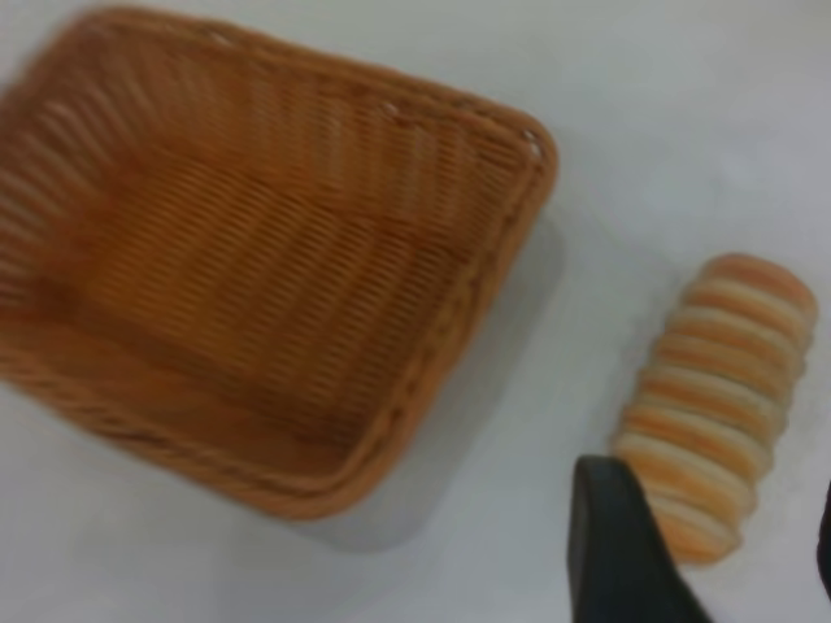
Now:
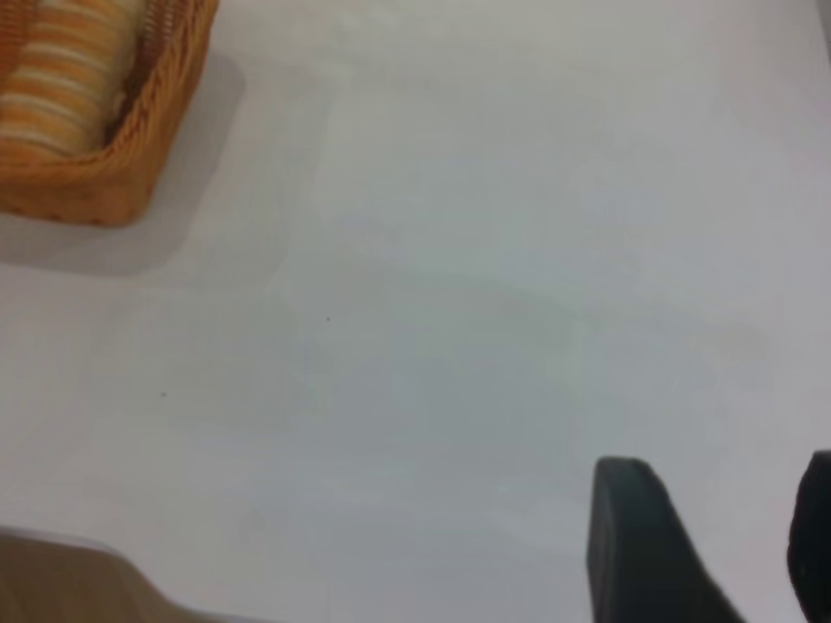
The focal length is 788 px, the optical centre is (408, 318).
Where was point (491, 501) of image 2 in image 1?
out of view
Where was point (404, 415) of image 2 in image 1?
out of view
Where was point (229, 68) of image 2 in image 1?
[545, 242]
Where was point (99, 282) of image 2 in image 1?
[334, 551]
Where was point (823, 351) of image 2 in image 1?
out of view
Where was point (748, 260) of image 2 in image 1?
out of view
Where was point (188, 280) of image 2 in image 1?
[439, 575]
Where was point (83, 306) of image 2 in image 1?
[311, 584]
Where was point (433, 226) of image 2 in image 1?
[808, 562]
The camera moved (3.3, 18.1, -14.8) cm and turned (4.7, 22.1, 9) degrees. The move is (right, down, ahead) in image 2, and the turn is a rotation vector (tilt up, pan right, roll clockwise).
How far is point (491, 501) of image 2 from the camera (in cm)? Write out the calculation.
Match in image 1: out of view, so can't triangulate
Depth ≈ 43.7 cm
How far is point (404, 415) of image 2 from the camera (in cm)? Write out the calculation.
Match in image 1: out of view, so can't triangulate
Depth ≈ 45.8 cm
